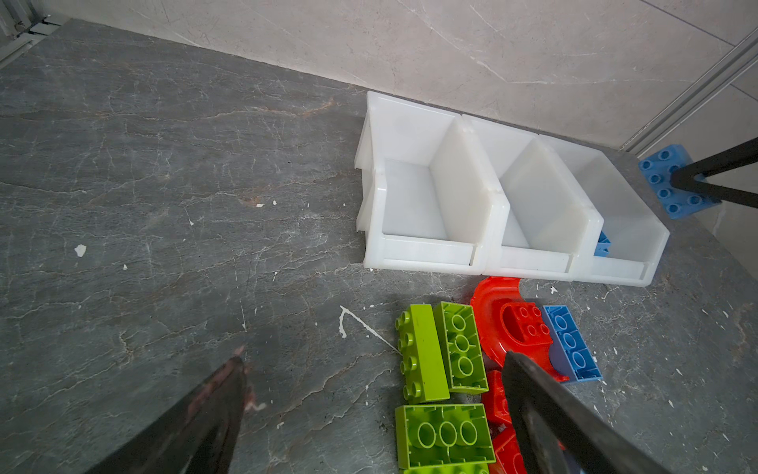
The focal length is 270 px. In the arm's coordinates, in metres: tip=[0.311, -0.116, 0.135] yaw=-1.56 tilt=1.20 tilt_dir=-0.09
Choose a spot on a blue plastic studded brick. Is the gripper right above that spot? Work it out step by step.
Blue plastic studded brick: pixel (572, 361)
Where the gripper would land: (329, 426)
Offset right in the image ≈ 0.212 m
Offset up in the image ≈ 0.047 m
Image right, in the arm's axes = (cos(yaw), sin(yaw)) = (cos(-1.56), sin(-1.56)) = (0.011, -1.000)
Image up, in the arm's axes = (-sin(yaw), cos(yaw)) = (1.000, 0.011)
Move = offset right × image right + offset up × image up = 0.212 × (0.011, -1.000) + 0.047 × (1.000, 0.011) = (0.049, -0.211) m
New position = tip + move = (0.311, -0.116) + (0.049, -0.211) = (0.360, -0.327) m
Distance to move = √(0.049² + (-0.211)²) = 0.217 m
Lined up (within 0.02 m)? 0.217 ≥ 0.02, so no
